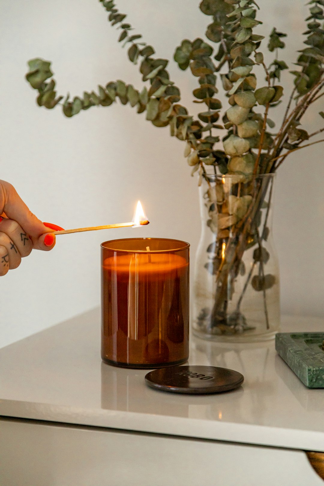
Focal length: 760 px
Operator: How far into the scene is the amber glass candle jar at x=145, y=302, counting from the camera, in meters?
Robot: 0.72 m
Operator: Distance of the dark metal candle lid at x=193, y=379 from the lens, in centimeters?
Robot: 68 cm
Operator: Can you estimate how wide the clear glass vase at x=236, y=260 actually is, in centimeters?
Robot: 9 cm
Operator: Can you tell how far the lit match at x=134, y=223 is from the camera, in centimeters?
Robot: 71 cm
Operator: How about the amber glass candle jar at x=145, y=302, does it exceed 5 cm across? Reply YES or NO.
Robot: YES
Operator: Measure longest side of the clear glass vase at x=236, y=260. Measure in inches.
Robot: 7 in
